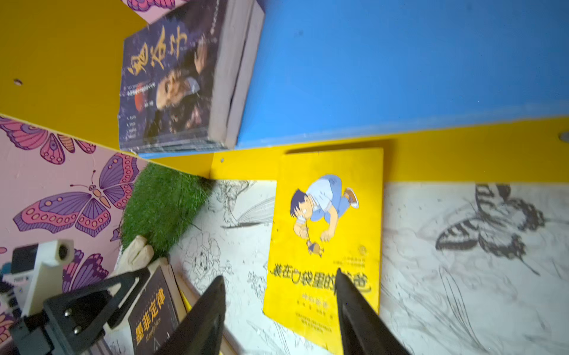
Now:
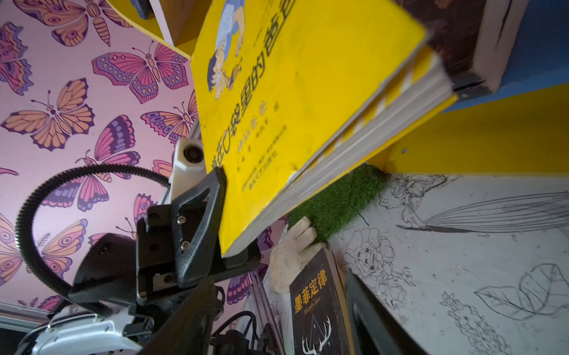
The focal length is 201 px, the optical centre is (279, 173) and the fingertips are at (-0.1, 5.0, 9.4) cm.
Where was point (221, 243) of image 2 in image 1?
out of view
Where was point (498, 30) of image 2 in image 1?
[227, 107]
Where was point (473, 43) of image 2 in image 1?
[208, 117]
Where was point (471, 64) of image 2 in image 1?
[208, 132]
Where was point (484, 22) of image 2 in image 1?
[213, 101]
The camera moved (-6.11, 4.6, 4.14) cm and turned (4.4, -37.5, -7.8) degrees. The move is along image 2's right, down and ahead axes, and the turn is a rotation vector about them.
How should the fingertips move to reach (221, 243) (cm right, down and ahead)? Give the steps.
Match in image 1: out of view, so can't triangulate
Estimated depth ≈ 13.3 cm
Right of the camera ≈ -3.8 cm
Down from the camera ≈ 4.4 cm
From the fingertips = (right, down, depth) - fingertips = (-3.8, 4.4, 13.3) - (-0.1, 5.0, 9.4) = (-3.7, -0.6, 3.9) cm
Between the fingers? no
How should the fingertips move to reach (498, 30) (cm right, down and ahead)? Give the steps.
Match in image 1: (227, 107)
Lens distortion: small
Without the rotation = (227, 107) rotated by (-4.4, 37.5, 7.8) degrees = (373, 123)
Shift in x = 373 - 498 = -125 px
Pixels from centre = 373 - 279 = 94 px
Depth = (focal length · move right - pixels from centre · move ahead) / shift = (201 · (-6.11) - 94 · 4.14) / (-125) = (-1228.11 - 389.16) / (-125) = -1617.27 / (-125) = 12.9 cm
Right of the camera ≈ 14.2 cm
Down from the camera ≈ -8.6 cm
From the fingertips = (right, down, depth) - fingertips = (14.2, -8.6, 12.9) - (-0.1, 5.0, 9.4) = (14.3, -13.6, 3.5) cm
Between the fingers? no
